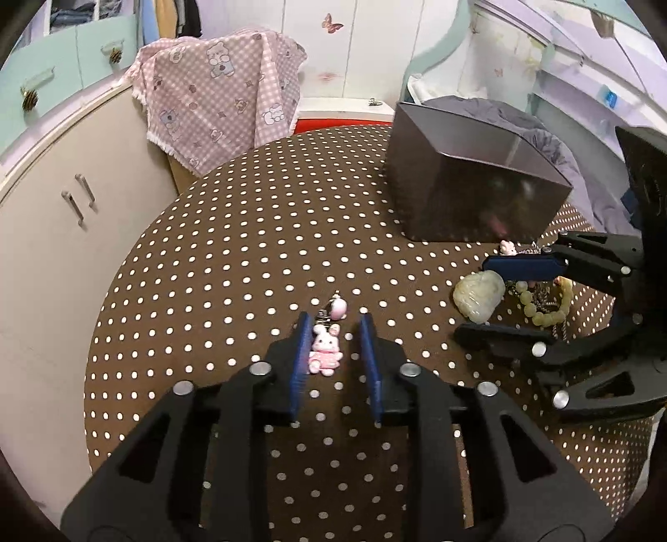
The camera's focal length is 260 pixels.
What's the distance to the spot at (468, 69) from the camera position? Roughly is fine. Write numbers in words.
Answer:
one hundred twenty centimetres
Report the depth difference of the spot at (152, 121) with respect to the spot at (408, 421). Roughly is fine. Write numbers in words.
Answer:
fifty-six centimetres
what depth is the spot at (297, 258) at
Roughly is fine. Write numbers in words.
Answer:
fifteen centimetres
